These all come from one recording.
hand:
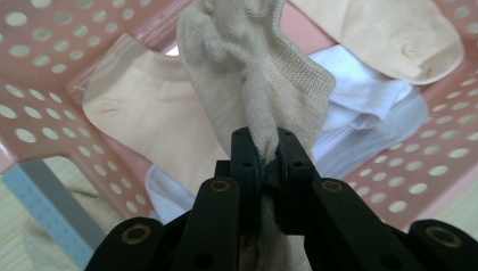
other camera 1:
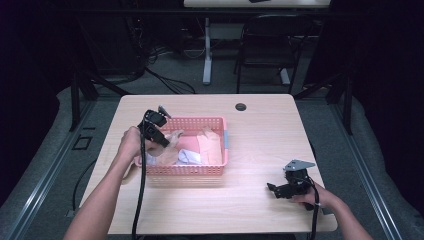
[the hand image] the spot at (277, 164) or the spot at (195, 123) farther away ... The spot at (195, 123).
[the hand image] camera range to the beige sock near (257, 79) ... 0.097 metres.
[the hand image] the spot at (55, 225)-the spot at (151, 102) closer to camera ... The spot at (55, 225).
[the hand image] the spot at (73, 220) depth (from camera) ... 0.112 metres.
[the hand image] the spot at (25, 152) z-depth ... 0.115 metres.
